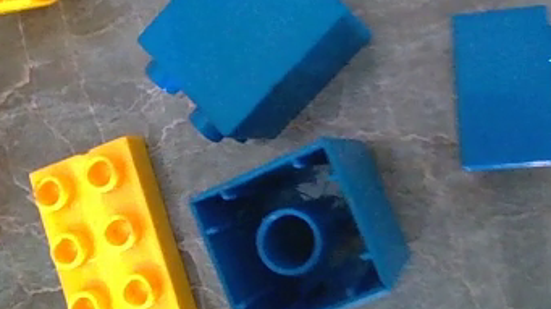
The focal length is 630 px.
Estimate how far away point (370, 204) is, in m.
0.14
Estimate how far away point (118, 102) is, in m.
0.18
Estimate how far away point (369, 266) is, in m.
0.14
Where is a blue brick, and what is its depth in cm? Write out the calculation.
Position in the image: (513, 55)
Endpoints: (511, 8), (523, 165)
Span in the image = sqrt((523 - 511)^2 + (165 - 8)^2) = 157 px
True span ≈ 3.1 cm
Depth = focal length * true span / span in the image = 630 * 3.1 / 157 = 12.4 cm
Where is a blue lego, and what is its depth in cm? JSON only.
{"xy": [254, 36], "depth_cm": 13.6}
